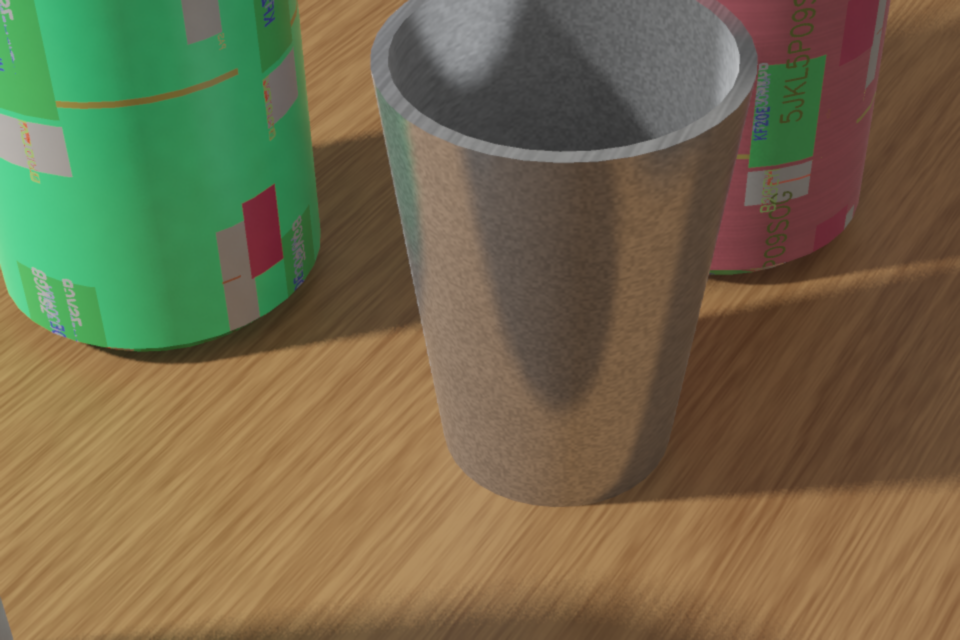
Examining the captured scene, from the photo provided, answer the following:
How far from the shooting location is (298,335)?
36.1cm

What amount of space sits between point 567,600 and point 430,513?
34 mm

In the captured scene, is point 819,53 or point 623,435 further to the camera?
point 819,53

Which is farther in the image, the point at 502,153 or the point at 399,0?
the point at 399,0

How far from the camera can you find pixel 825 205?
1.195 feet

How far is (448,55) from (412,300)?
0.079 m

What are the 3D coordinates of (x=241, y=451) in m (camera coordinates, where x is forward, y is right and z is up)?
(0.334, -0.048, -0.026)

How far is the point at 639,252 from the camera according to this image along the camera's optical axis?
0.275 meters

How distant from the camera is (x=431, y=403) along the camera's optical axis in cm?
34.4

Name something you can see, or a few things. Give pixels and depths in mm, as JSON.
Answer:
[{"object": "cup", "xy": [561, 238], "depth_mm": 269}]

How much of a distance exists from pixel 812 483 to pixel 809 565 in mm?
21

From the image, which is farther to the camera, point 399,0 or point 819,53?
point 399,0

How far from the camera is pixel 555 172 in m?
0.259

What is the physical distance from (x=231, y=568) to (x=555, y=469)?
63mm

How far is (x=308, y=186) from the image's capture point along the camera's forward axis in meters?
0.359

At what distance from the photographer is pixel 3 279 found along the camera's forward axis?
378mm

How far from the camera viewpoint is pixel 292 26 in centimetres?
33.4

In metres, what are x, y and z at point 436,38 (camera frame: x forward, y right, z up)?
(0.301, -0.008, 0.051)
